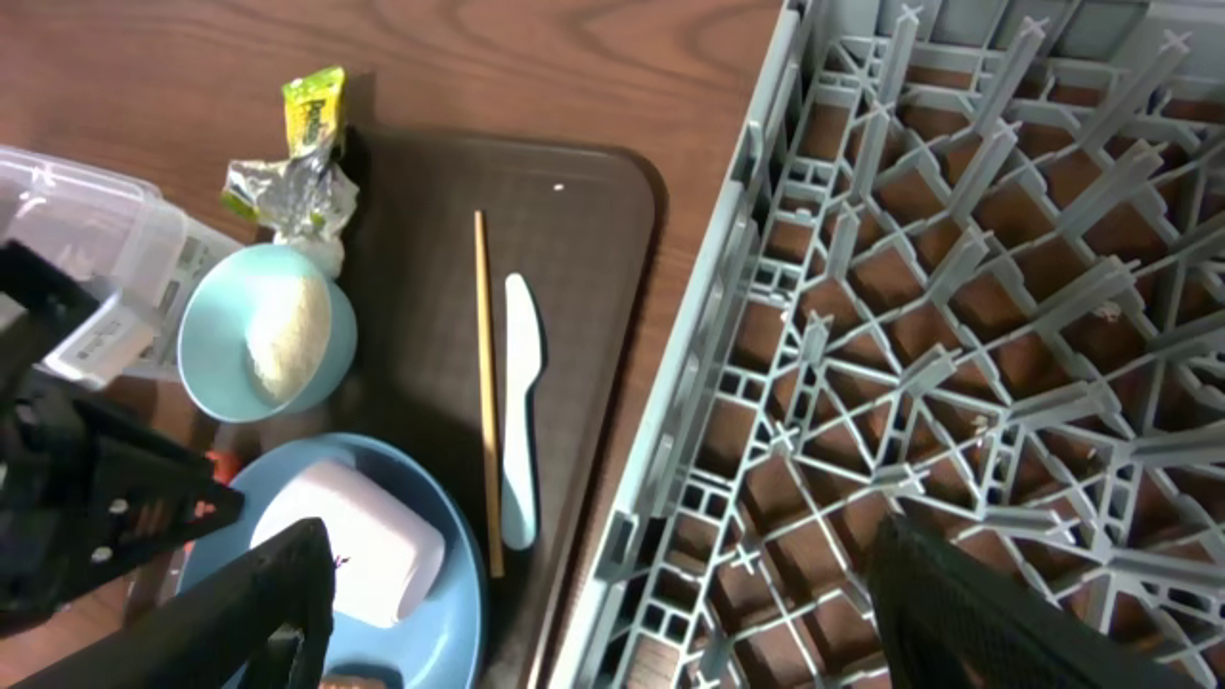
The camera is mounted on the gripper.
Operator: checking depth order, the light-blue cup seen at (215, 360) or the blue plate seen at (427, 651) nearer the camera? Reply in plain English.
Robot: It's the blue plate.
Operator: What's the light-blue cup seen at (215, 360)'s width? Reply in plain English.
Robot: Close to 12.1 centimetres.
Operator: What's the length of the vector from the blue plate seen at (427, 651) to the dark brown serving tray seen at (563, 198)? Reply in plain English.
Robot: Approximately 29.9 centimetres.
